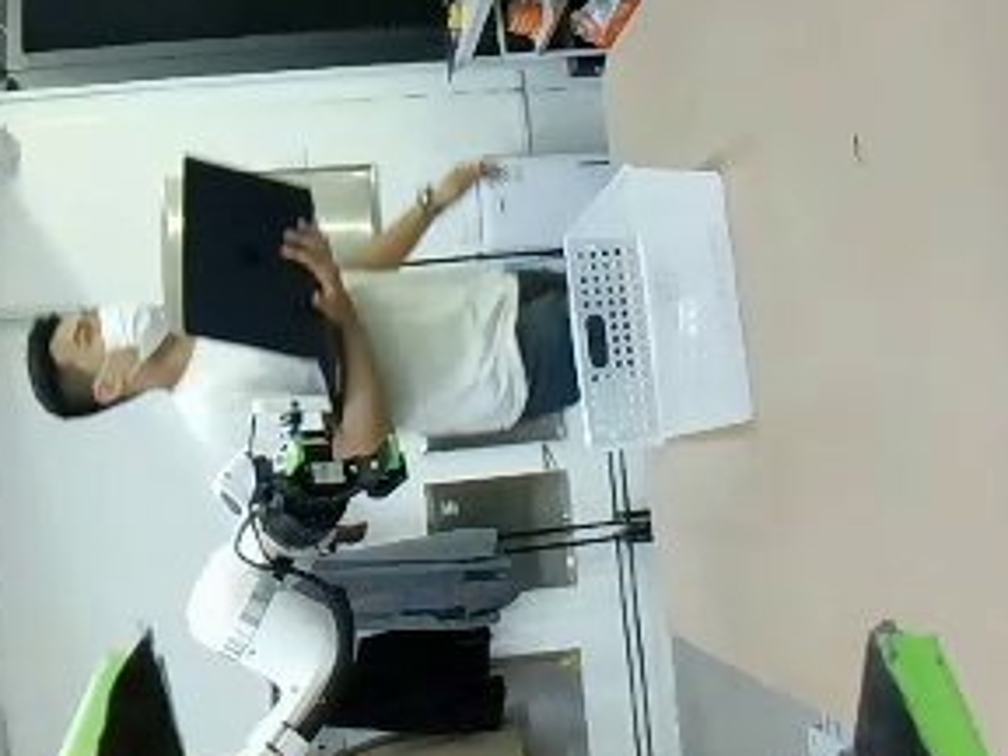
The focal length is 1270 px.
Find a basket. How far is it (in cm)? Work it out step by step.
Position in the image: (652, 246)
Edges: (637, 171), (670, 435)
Apparent span = √((670 − 637)² + (435 − 171)²) = 266 px
True span ≈ 19.5 cm
Distance = focal length × true span ÷ apparent span = 1270 × 19.5 ÷ 266 = 93.1 cm
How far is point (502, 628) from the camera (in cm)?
417.7
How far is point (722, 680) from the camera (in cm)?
374.9
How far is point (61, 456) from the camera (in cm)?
401.3
